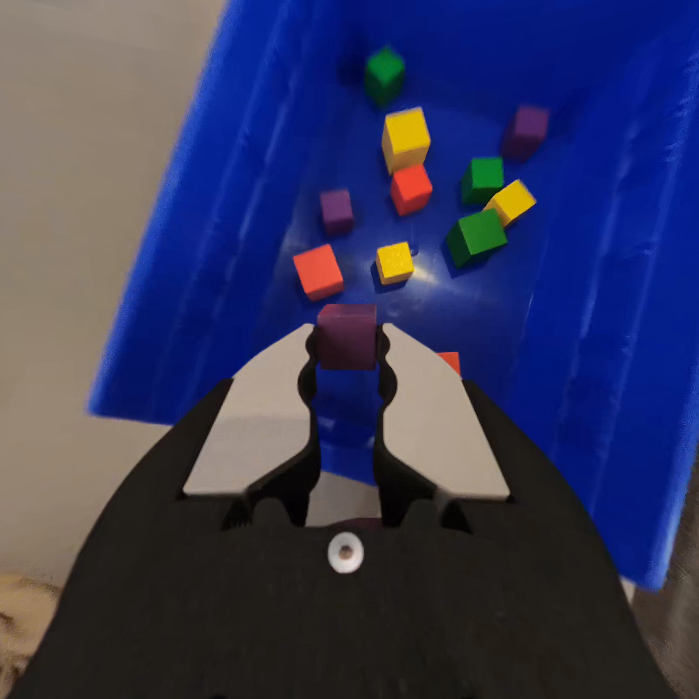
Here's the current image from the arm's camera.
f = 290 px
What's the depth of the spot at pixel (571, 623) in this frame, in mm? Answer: 42 mm
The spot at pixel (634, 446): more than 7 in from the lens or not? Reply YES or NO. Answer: NO
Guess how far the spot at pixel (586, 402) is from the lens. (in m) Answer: 0.145 m
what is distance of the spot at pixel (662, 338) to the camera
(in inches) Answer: 4.8 in
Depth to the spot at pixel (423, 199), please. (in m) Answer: 0.201 m
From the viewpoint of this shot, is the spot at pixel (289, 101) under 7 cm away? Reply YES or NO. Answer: NO
